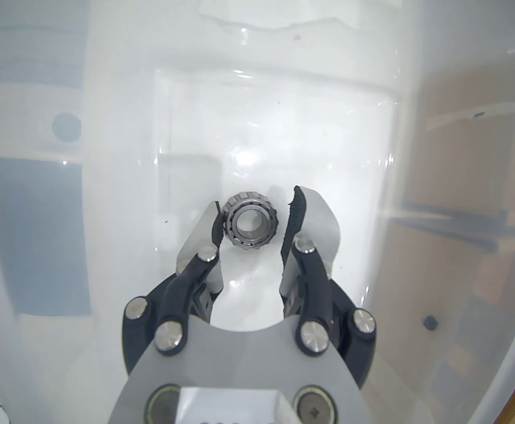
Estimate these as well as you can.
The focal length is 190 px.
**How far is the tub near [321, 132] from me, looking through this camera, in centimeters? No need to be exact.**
13 cm

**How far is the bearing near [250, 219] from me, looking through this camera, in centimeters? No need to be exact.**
13 cm

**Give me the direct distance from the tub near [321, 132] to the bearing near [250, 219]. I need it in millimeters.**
78 mm

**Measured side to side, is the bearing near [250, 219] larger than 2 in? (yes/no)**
no

